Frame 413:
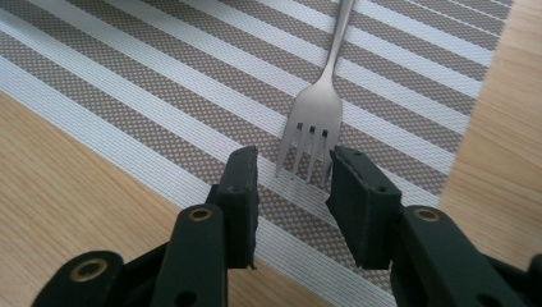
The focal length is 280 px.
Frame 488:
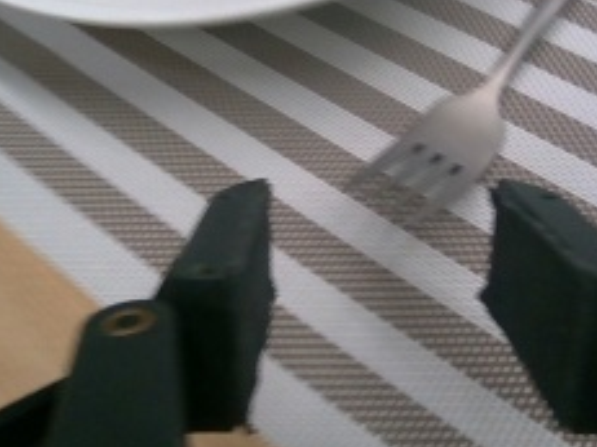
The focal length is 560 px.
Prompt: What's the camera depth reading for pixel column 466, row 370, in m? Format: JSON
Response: {"answer_m": 0.129}

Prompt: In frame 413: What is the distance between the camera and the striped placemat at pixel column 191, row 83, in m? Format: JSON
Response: {"answer_m": 0.138}

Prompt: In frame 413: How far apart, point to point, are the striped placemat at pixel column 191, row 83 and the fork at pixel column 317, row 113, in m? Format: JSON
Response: {"answer_m": 0.064}

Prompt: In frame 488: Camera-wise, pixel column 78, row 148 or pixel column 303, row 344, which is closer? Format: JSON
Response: {"answer": "pixel column 303, row 344"}

